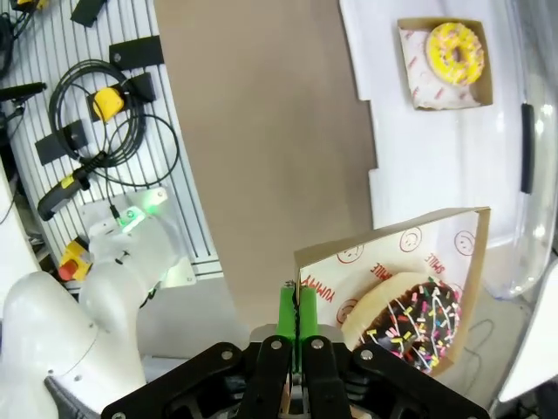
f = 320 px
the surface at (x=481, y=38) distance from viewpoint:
13.4 in
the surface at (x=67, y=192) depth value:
22.9 in
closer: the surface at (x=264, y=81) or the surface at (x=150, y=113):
The surface at (x=264, y=81)
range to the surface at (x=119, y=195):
24.5 in
